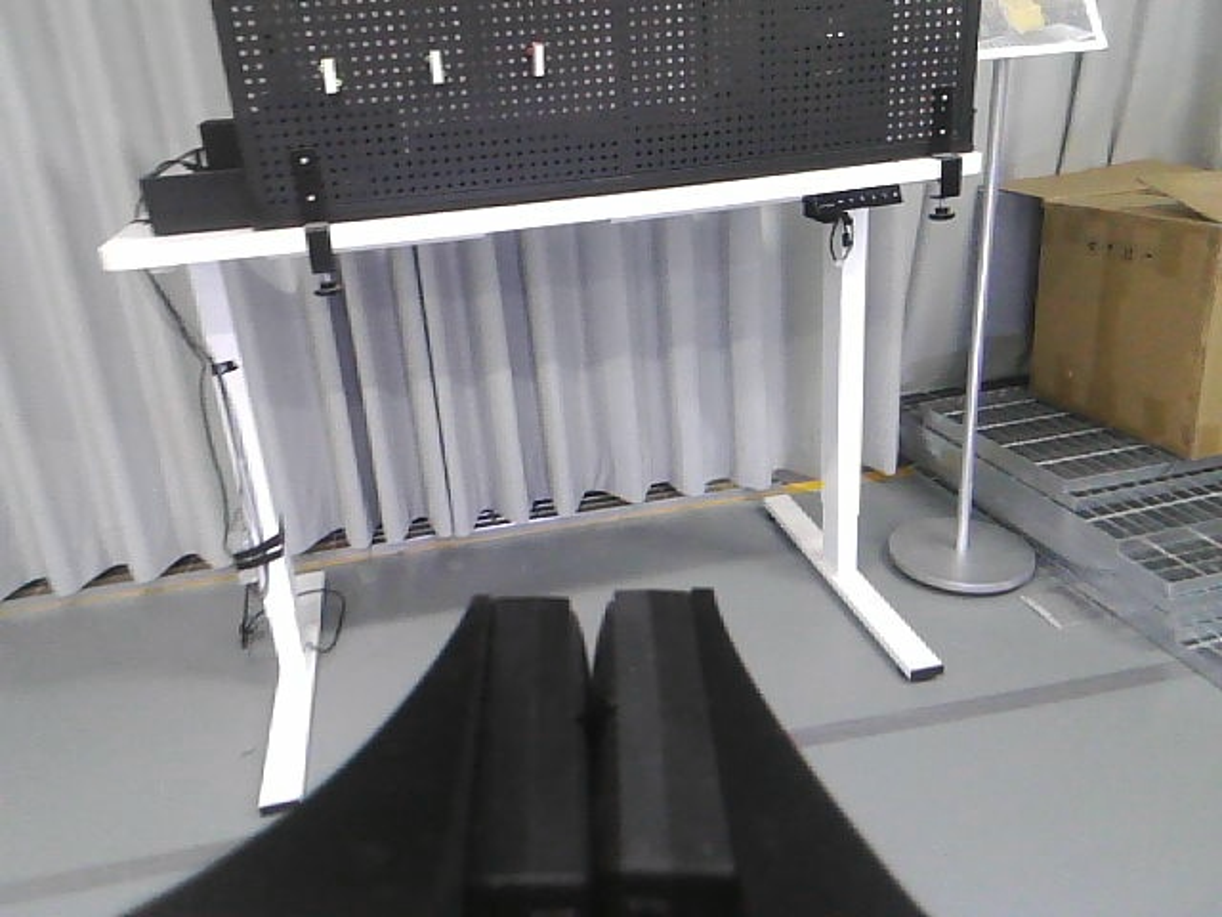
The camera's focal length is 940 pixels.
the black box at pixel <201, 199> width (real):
69 mm
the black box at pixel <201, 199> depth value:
1170 mm
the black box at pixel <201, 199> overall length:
124 mm
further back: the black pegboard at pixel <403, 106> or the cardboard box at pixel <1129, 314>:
The cardboard box
